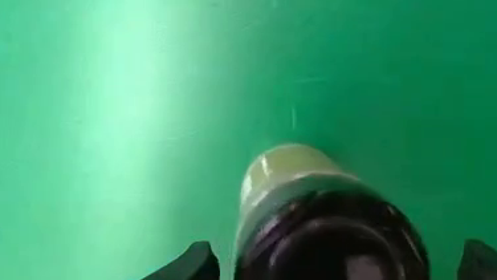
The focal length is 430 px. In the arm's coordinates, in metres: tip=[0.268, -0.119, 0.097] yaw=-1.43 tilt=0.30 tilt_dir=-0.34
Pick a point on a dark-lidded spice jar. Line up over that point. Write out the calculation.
Dark-lidded spice jar: at (330, 276)
Going straight down, the gripper lands at: (337, 265)
Offset right in the picture ≈ -0.006 m
Offset up in the picture ≈ 0.003 m
Picture right, in the arm's axes = (cos(yaw), sin(yaw)) = (cos(-1.43), sin(-1.43)) = (0.140, -0.990)
Picture up, in the arm's axes = (-sin(yaw), cos(yaw)) = (0.990, 0.140)
Move = offset right × picture right + offset up × picture up = -0.006 × (0.140, -0.990) + 0.003 × (0.990, 0.140) = (0.002, 0.006) m
New position = tip + move = (0.268, -0.119) + (0.002, 0.006) = (0.270, -0.113) m
Length of the move = √(0.002² + 0.006²) = 0.006 m
Lined up to begin with (within 0.02 m)? 0.006 < 0.02, so yes
